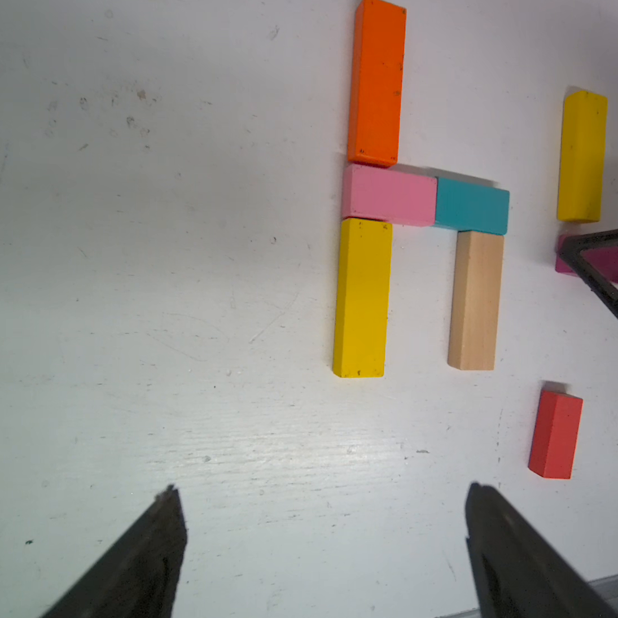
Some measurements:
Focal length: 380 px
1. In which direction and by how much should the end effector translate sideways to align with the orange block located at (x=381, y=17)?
right by 28 millimeters
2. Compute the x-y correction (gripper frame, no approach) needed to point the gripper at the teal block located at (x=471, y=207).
right by 91 millimeters, up by 21 millimeters
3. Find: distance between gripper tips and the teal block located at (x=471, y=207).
roughly 206 millimeters
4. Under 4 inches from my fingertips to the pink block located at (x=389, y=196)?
nope
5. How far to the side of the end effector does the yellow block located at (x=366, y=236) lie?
right by 19 millimeters
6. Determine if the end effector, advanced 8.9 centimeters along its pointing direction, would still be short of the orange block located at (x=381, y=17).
yep
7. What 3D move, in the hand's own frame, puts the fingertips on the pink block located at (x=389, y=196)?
right by 34 millimeters, up by 33 millimeters, forward by 166 millimeters
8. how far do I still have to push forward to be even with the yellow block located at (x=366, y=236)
roughly 153 millimeters
